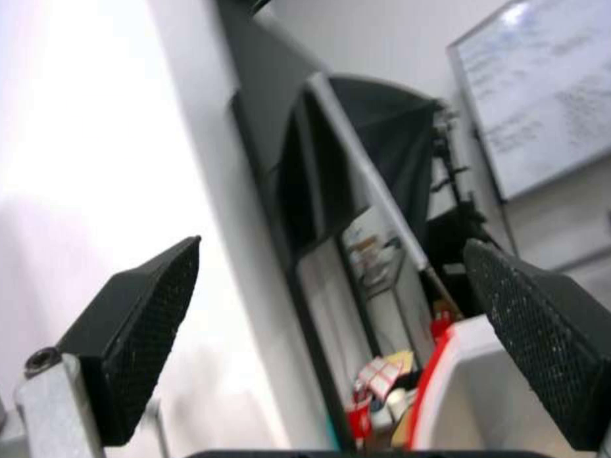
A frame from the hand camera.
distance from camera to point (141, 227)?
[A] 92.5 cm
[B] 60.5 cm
A
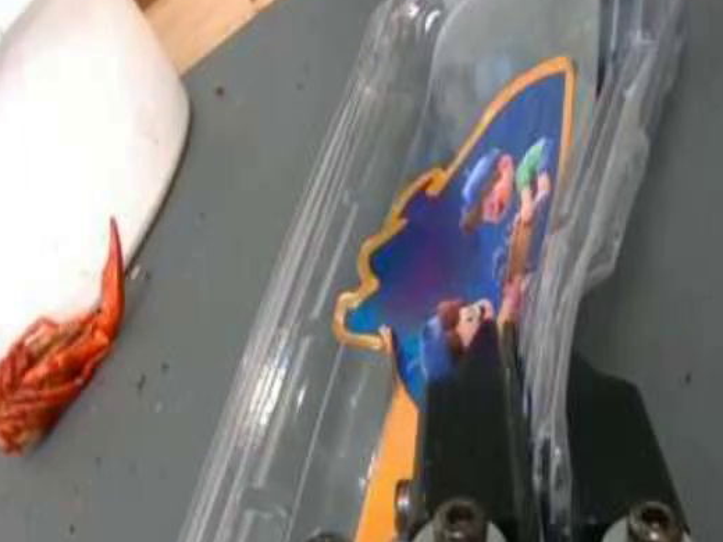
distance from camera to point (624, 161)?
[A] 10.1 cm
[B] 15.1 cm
B
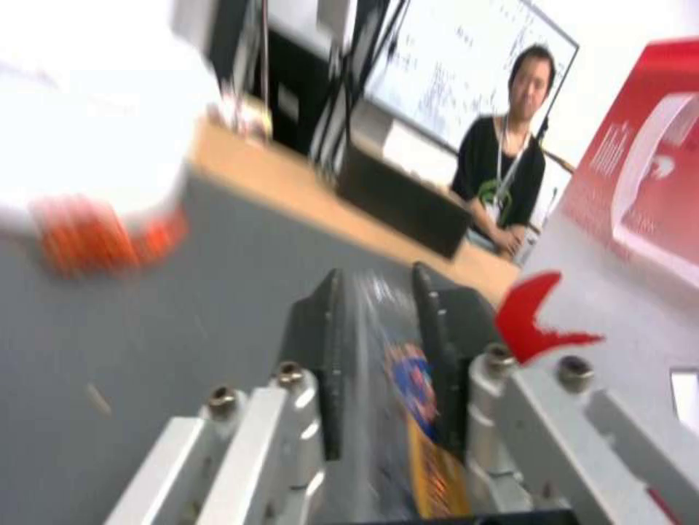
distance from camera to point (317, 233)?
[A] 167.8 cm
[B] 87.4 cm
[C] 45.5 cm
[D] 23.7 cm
C
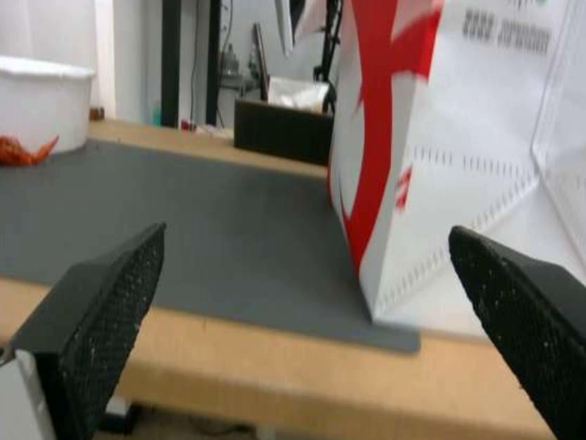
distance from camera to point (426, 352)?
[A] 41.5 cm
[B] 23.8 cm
B
